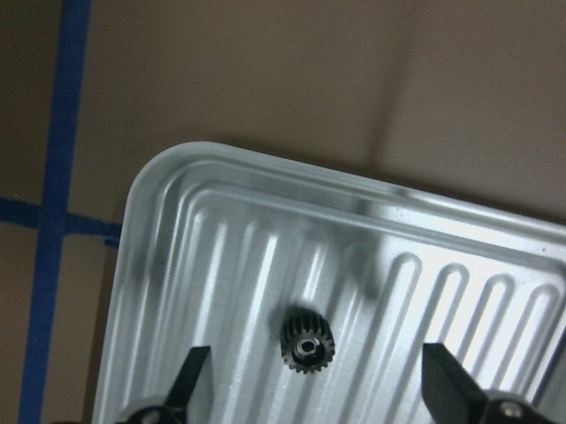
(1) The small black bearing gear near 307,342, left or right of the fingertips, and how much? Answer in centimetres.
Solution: 0.3 centimeters to the left
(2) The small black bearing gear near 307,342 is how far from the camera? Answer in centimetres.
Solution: Approximately 16.4 centimeters
